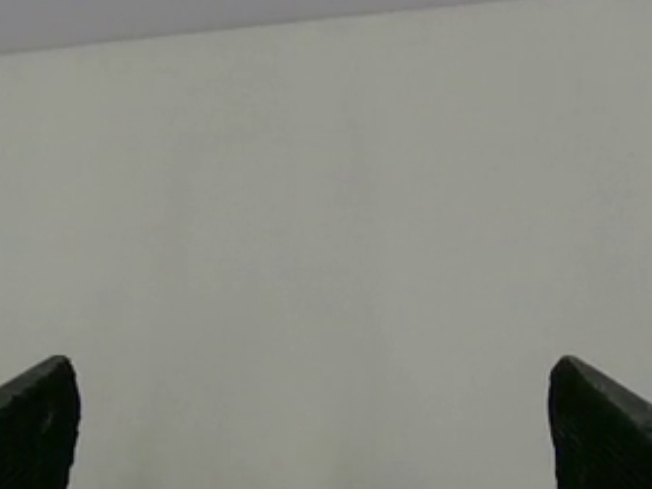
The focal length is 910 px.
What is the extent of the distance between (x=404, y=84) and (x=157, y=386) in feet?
0.786

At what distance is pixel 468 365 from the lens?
41.7 cm

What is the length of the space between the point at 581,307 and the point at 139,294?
223 mm

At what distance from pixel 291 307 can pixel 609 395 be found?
33.3cm

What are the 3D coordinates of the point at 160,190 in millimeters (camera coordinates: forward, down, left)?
(517, -31, 95)

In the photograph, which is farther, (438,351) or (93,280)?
(93,280)

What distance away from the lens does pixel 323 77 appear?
56.3 cm

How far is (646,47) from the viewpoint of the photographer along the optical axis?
54.3 centimetres

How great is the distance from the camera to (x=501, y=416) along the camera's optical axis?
15.70 inches

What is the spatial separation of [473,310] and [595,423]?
31.4 centimetres

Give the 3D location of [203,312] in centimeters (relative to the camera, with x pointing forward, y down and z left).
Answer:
(45.7, 3.4, 6.1)

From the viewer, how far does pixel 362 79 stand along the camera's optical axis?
1.827 ft

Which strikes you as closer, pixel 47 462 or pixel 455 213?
pixel 47 462

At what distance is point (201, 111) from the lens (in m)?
0.556

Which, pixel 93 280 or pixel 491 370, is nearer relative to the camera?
pixel 491 370

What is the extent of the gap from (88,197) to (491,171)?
0.229 metres

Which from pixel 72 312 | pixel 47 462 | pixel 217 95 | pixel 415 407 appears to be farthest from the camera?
pixel 217 95

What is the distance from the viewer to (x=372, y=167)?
0.508 metres

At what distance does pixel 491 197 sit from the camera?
48.2cm

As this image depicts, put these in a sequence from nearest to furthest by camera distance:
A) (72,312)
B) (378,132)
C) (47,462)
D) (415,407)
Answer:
(47,462) → (415,407) → (72,312) → (378,132)

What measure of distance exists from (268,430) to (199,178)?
170 mm

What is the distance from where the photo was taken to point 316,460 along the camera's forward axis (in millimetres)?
396

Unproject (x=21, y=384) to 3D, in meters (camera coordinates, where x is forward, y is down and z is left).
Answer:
(0.129, 0.020, 0.044)
